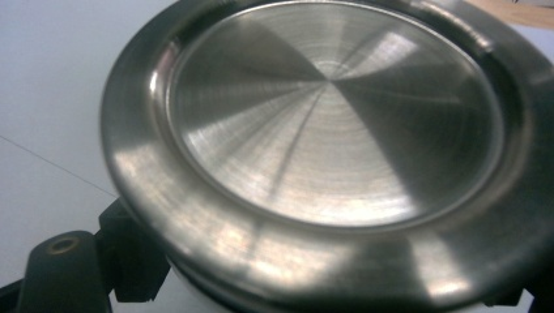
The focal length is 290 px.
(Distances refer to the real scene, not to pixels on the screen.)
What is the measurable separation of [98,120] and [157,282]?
17.6cm

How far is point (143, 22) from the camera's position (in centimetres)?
29.2

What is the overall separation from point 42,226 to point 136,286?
0.13 metres

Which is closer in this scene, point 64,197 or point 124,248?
point 124,248

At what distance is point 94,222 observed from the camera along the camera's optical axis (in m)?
0.16

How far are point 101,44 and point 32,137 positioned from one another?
0.12 meters

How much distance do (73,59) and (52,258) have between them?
261mm

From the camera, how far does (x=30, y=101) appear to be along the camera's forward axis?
0.736 feet

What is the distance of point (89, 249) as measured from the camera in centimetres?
6.5

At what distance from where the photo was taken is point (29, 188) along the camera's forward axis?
17.6cm

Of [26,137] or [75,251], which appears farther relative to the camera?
[26,137]

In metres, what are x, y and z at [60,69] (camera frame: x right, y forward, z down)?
(-0.190, 0.248, -0.076)

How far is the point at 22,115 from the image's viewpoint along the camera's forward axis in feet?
0.71

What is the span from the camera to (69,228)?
15.9 cm

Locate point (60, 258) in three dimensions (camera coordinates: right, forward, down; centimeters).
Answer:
(-4.8, 6.3, 2.3)

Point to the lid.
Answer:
(325, 123)

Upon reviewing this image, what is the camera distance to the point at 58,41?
27.5cm

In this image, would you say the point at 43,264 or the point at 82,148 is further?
the point at 82,148
